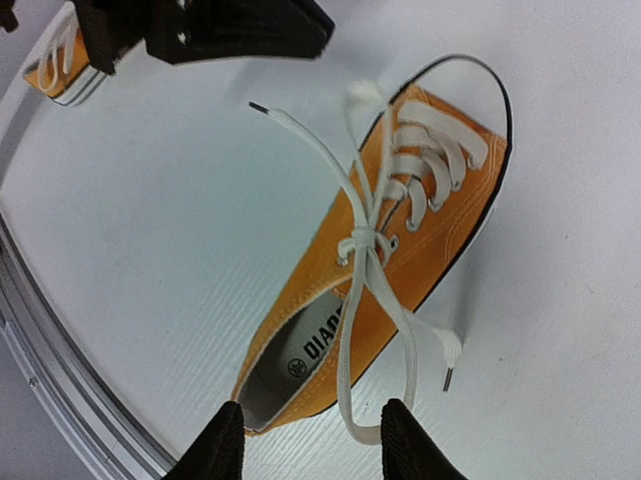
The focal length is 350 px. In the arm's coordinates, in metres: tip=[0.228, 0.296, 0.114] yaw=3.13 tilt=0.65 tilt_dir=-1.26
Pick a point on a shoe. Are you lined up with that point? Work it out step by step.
Shoe: pixel (63, 74)
Spot straight below the gripper: (350, 366)
Gap right in the image ≈ -0.282 m
Gap up in the image ≈ 0.245 m
Image right, in the arm's axes = (cos(yaw), sin(yaw)) = (cos(3.13), sin(3.13)) = (-1.000, 0.012)
Image up, in the arm's axes = (-sin(yaw), cos(yaw)) = (-0.012, -1.000)
Move = gap right * image right + gap up * image up = -0.282 * (-1.000, 0.012) + 0.245 * (-0.012, -1.000) = (0.279, -0.248) m
Goal = tip + move = (0.228, 0.296) + (0.279, -0.248) = (0.507, 0.048) m
Length of the move = sqrt(0.279^2 + (-0.248)^2) = 0.373 m
Lined up (within 0.02 m)? 0.373 >= 0.02, so no
